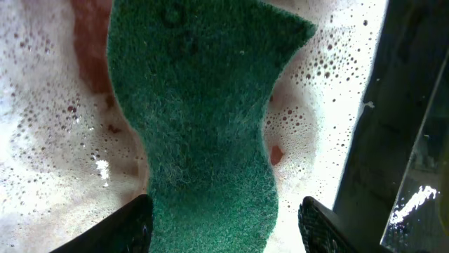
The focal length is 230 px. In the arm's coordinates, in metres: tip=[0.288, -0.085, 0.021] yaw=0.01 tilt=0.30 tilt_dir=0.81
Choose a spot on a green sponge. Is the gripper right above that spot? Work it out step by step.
Green sponge: pixel (192, 58)
Spot straight below the gripper: (223, 207)
Offset right in the picture ≈ -0.011 m
Offset up in the picture ≈ 0.059 m
Picture right, in the arm's axes = (cos(yaw), sin(yaw)) = (cos(0.01), sin(0.01)) = (1.000, 0.010)
Picture up, in the arm's axes = (-sin(yaw), cos(yaw)) = (-0.010, 1.000)
Move = offset right * picture right + offset up * picture up = -0.011 * (1.000, 0.010) + 0.059 * (-0.010, 1.000) = (-0.012, 0.059) m
Target = tip + move = (0.288, -0.085) + (-0.012, 0.059) = (0.276, -0.026) m
Distance to move = sqrt((-0.012)^2 + 0.059^2) = 0.060 m
Lined up (within 0.02 m)? 0.060 >= 0.02, so no
